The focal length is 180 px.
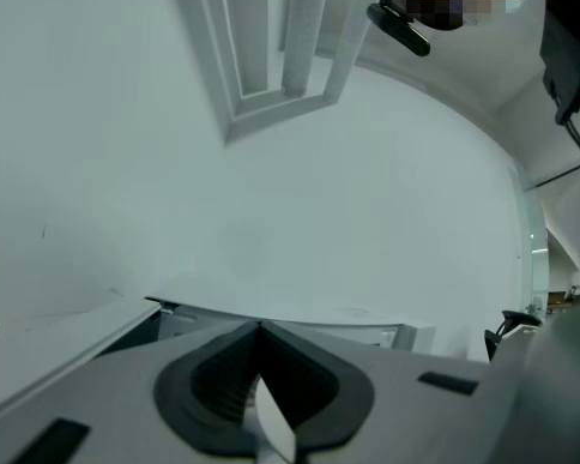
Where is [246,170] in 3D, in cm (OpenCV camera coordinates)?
(-19.6, -28.5, 79.3)

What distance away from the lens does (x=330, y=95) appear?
3.109ft

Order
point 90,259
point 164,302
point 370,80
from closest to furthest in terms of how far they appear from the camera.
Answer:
1. point 164,302
2. point 90,259
3. point 370,80

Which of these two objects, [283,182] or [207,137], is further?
[283,182]

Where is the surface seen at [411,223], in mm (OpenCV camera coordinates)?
(598, -42, 833)

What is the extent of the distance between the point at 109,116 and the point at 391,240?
3.312ft

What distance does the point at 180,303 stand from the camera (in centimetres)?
13.7

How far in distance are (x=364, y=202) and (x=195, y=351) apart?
2.876 ft

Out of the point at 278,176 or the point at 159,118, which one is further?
the point at 278,176

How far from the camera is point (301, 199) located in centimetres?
78.7

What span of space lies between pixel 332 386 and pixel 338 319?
0.563 ft

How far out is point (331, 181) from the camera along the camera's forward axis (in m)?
0.833

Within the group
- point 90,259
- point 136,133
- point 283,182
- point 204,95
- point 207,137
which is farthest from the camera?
point 283,182

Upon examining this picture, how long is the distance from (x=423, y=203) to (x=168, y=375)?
1.140m

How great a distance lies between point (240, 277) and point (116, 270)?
43.2cm

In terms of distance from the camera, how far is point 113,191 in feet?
0.820

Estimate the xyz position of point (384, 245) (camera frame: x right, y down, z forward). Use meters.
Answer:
(0.419, 0.057, 0.782)

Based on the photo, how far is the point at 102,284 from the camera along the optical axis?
0.234 meters

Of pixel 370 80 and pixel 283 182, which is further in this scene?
pixel 370 80

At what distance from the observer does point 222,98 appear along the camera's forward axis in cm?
67.7

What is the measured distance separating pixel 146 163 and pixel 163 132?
0.105 metres

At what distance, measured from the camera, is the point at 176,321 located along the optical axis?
0.446 ft

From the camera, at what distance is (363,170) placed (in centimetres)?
87.4
